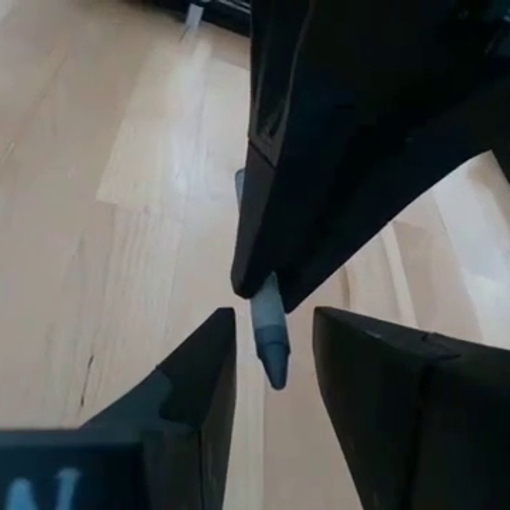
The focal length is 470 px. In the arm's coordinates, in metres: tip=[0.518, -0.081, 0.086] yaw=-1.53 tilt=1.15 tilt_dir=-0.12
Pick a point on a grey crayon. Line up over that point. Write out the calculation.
Grey crayon: pixel (267, 310)
Spot straight below the gripper: (287, 331)
Offset right in the picture ≈ -0.006 m
Offset up in the picture ≈ 0.003 m
Picture right, in the arm's axes = (cos(yaw), sin(yaw)) = (cos(-1.53), sin(-1.53)) = (0.041, -0.999)
Picture up, in the arm's axes = (-sin(yaw), cos(yaw)) = (0.999, 0.041)
Move = offset right · picture right + offset up · picture up = -0.006 · (0.041, -0.999) + 0.003 · (0.999, 0.041) = (0.003, 0.006) m
New position = tip + move = (0.518, -0.081) + (0.003, 0.006) = (0.521, -0.075) m
Distance to move = √(0.003² + 0.006²) = 0.007 m
Lined up already (within 0.02 m)? 0.007 < 0.02, so yes
